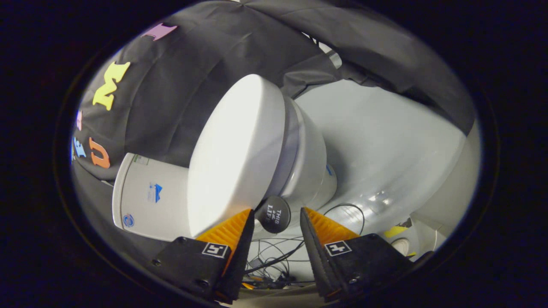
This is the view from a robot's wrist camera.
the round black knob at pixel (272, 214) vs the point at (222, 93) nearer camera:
the round black knob at pixel (272, 214)
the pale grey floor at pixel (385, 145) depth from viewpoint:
379 mm
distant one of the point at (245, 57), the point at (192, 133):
the point at (192, 133)
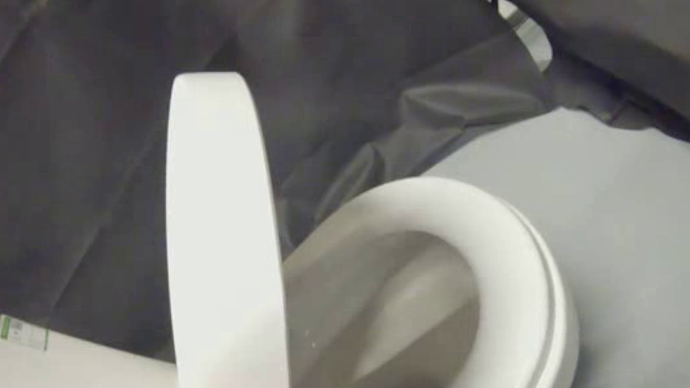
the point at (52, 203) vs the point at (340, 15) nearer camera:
the point at (52, 203)
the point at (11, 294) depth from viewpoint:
754 mm
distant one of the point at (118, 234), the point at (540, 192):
the point at (118, 234)
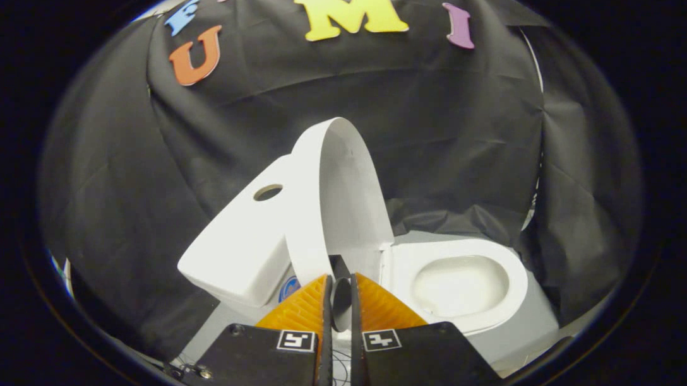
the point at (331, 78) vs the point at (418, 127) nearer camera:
the point at (331, 78)
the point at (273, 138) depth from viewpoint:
842 mm
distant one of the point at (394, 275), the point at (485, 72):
the point at (485, 72)
